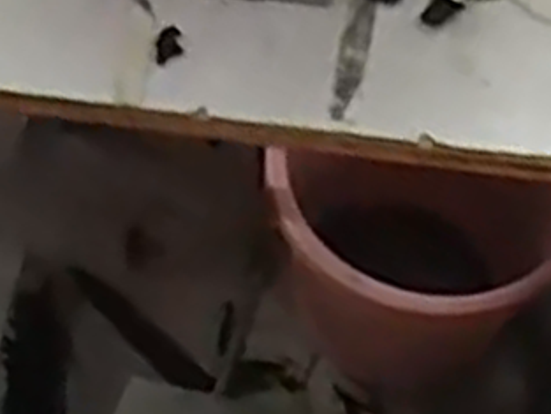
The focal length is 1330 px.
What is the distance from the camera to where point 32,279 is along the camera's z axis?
3.619ft

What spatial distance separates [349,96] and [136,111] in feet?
0.21

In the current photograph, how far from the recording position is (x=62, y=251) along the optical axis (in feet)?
3.63

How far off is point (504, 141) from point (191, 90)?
96 mm

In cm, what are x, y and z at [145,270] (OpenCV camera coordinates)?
(-11.0, 5.3, 112.5)

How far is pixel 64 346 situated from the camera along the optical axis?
108.9 cm

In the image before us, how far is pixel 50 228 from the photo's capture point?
3.592 feet

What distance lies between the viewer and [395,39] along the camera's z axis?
41.4 centimetres

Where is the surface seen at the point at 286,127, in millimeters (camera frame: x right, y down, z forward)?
(3, -24, 405)

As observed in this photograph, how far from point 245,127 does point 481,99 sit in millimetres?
72

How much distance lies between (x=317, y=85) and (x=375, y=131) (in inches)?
0.95

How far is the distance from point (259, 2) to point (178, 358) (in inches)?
29.61

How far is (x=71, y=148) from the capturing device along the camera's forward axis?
106.9 cm

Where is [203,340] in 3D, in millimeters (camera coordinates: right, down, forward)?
(-62, 114, 1137)

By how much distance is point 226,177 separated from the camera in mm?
1103

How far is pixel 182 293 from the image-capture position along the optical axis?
1132 mm

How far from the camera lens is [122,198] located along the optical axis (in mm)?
1105
